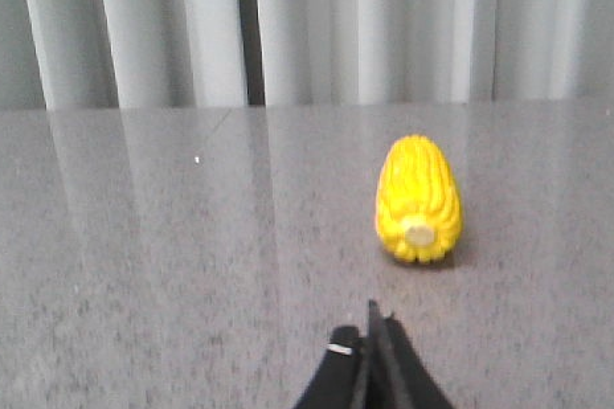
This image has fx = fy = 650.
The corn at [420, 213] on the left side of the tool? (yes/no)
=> no
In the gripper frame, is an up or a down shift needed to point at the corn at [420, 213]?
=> down
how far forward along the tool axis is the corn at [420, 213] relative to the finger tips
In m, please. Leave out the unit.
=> 0.243
